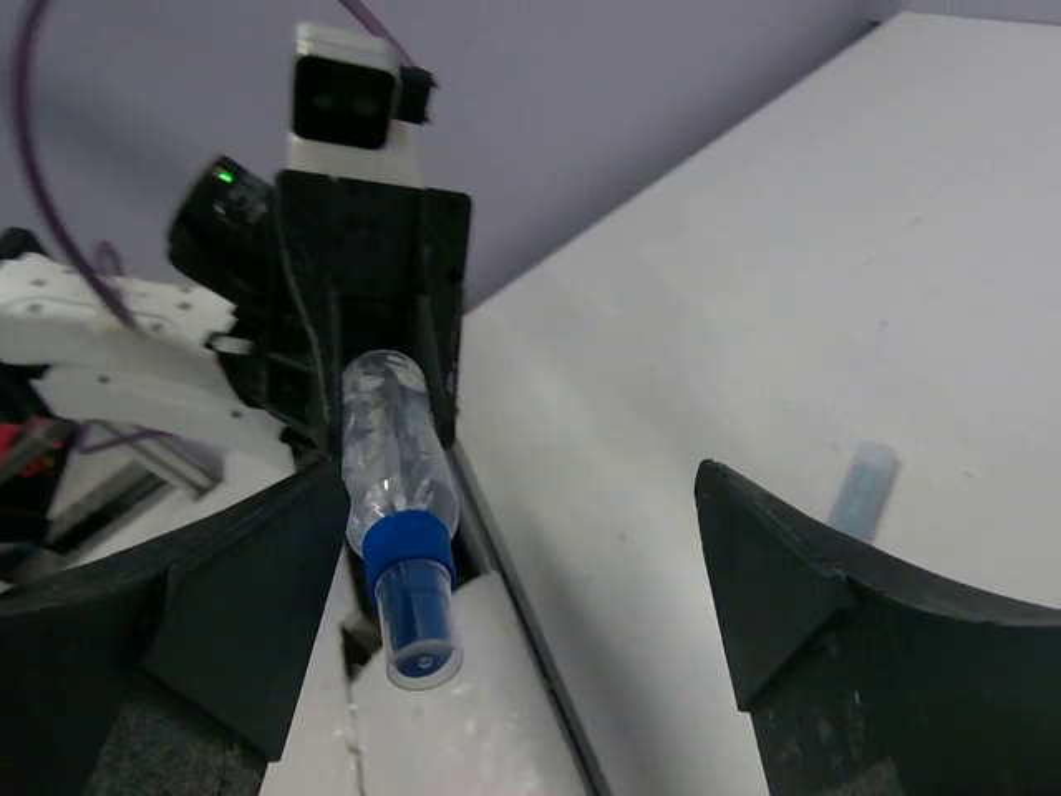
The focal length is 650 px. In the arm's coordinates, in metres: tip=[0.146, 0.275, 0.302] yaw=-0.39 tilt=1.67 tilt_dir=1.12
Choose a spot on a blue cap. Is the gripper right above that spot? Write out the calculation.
Blue cap: at (411, 606)
Spot straight below the gripper: below the image
Offset right in the image ≈ -0.031 m
Offset up in the image ≈ -0.022 m, ignoring height (the point only appears above the landing spot because of the viewpoint)
Image right, in the arm's axes = (cos(yaw), sin(yaw)) = (cos(-0.39), sin(-0.39)) = (0.925, -0.380)
Image up, in the arm's axes = (-sin(yaw), cos(yaw)) = (0.380, 0.925)
Move = offset right × image right + offset up × image up = -0.031 × (0.925, -0.380) + (-0.022) × (0.380, 0.925) = (-0.037, -0.009) m
New position = tip + move = (0.146, 0.275) + (-0.037, -0.009) = (0.109, 0.266) m
Distance to move = √((-0.037)² + (-0.009)²) = 0.038 m
Lined up (within 0.02 m)? 0.038 ≥ 0.02, so no
